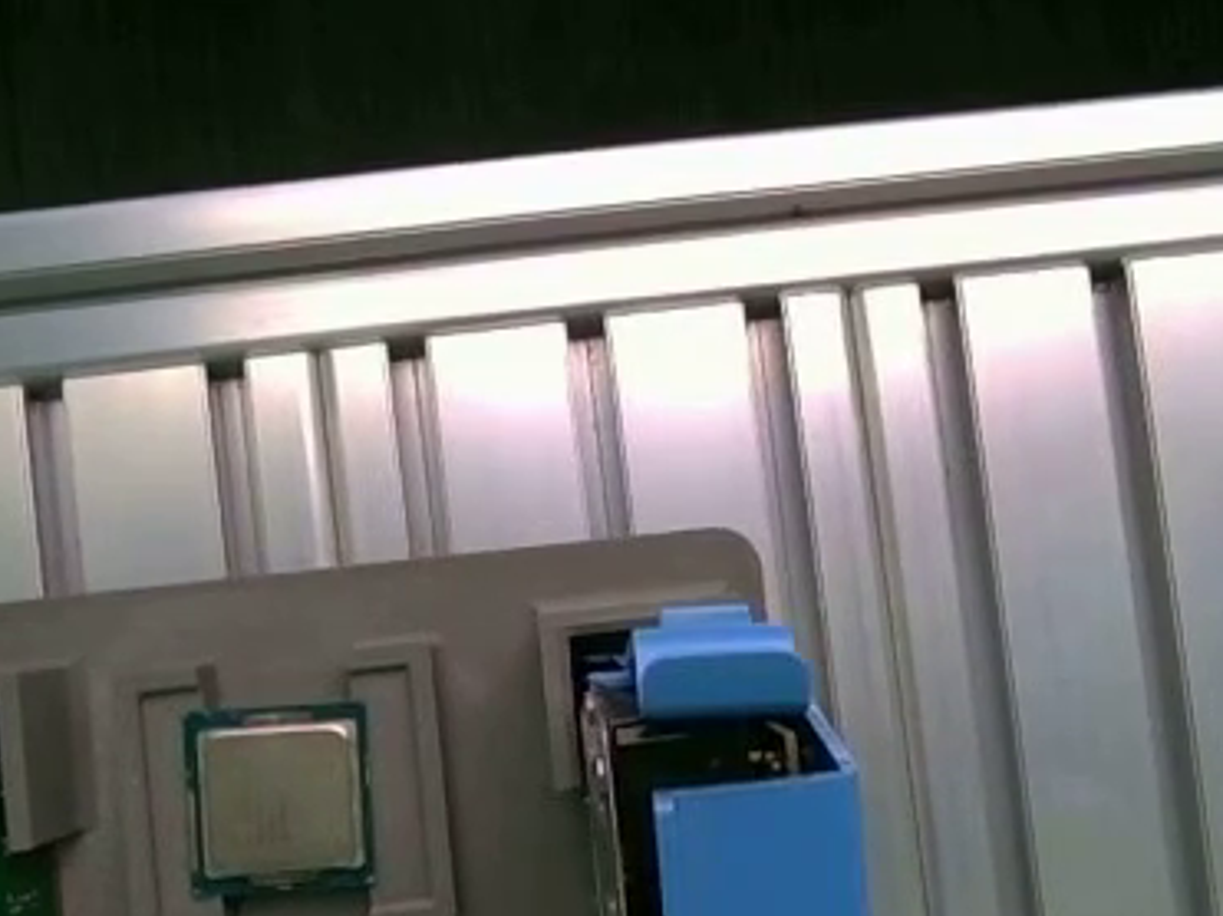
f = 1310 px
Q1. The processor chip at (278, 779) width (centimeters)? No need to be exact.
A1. It's about 3 cm across.

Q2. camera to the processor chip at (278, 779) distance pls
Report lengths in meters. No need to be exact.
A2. I'd say 0.26 m.

